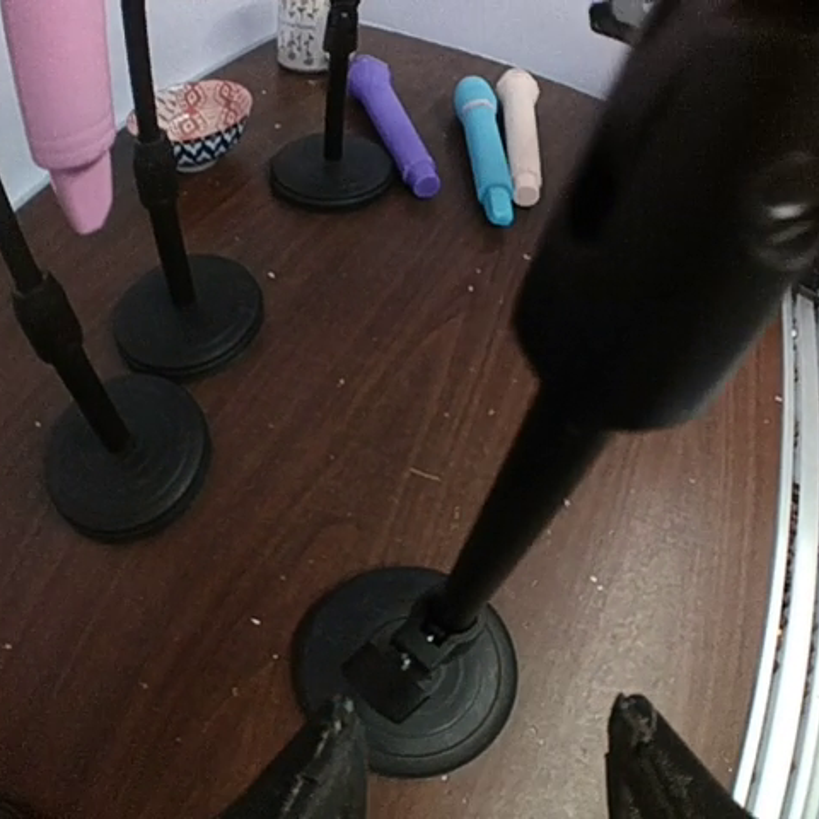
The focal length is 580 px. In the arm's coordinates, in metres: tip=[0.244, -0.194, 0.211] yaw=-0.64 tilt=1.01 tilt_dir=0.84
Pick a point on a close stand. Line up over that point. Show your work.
Close stand: at (429, 673)
Going straight down, the gripper lands at: (429, 746)
Gap right in the image ≈ -0.007 m
Gap up in the image ≈ 0.018 m
Image right, in the arm's axes = (cos(yaw), sin(yaw)) = (cos(-0.64), sin(-0.64)) = (0.802, -0.597)
Image up, in the arm's axes = (-sin(yaw), cos(yaw)) = (0.597, 0.802)
Move = gap right × image right + gap up × image up = -0.007 × (0.802, -0.597) + 0.018 × (0.597, 0.802) = (0.005, 0.019) m
Goal = tip + move = (0.244, -0.194) + (0.005, 0.019) = (0.249, -0.175) m
Length of the move = √(0.005² + 0.019²) = 0.01965 m
Lined up already (within 0.02 m)? 0.01965 < 0.02, so yes
